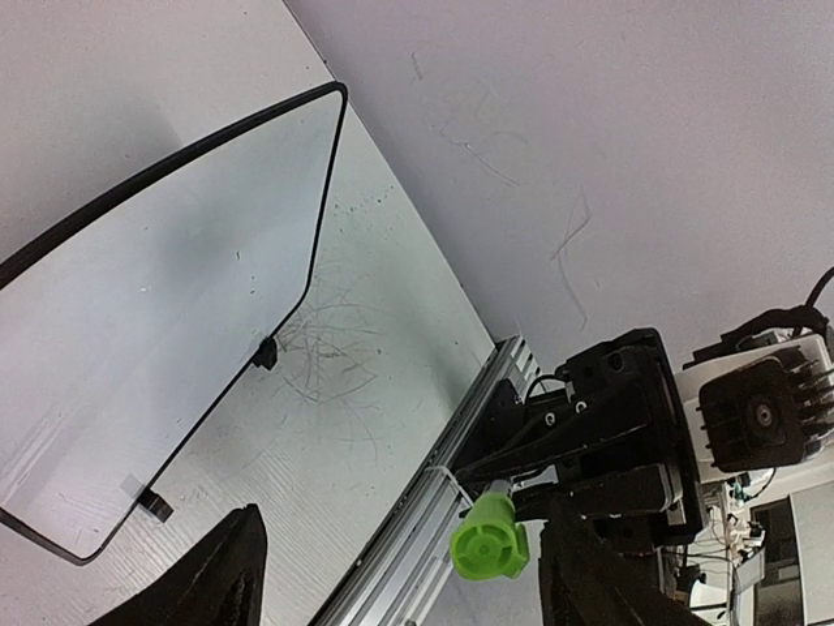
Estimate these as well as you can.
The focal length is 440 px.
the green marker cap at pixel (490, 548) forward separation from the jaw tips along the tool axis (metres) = 0.026
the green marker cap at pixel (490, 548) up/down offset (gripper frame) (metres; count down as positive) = 0.050
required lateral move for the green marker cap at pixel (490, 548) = right
